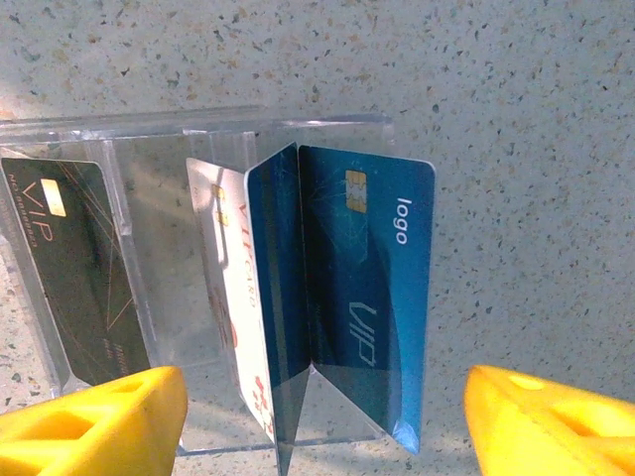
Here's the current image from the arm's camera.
> Tell me if the gripper is on the right or left side of the thin card near [61, 198] as shown in the photo.
Right.
> Getting the blue card near [367, 203] to the thin card near [61, 198] means moving it which way on screen, right or left?
Left.
> With a forward move of 5 centimeters, do the fingertips end up short of where they'd be level with the blue card near [367, 203]?
No.
> The gripper should steer clear of the blue card near [367, 203]. Does that mean moving down or up in the image?
Down.
> Can you tell me whether moving the gripper 2.1 centimeters forward would bring its fingertips beyond the thin card near [61, 198]?
No.
